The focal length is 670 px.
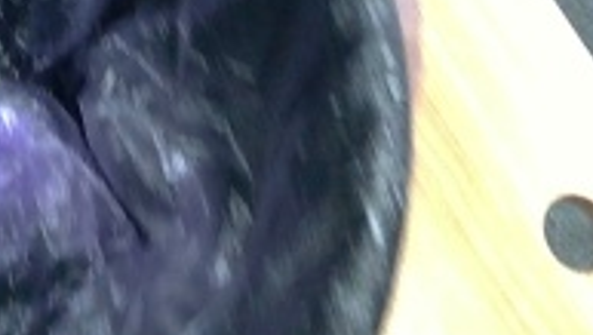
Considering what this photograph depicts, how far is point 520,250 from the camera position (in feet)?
1.44

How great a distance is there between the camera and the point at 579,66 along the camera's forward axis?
1.582 feet

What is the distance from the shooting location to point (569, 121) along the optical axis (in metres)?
0.47

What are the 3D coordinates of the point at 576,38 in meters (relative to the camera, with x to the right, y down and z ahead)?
(0.194, -0.091, 0.487)

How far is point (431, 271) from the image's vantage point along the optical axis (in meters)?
0.42

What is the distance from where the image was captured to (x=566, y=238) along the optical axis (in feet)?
1.48

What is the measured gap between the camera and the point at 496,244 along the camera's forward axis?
17.11 inches

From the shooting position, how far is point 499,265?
1.417 feet

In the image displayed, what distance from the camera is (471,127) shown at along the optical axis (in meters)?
0.45

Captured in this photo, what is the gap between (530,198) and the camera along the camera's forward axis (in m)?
0.45
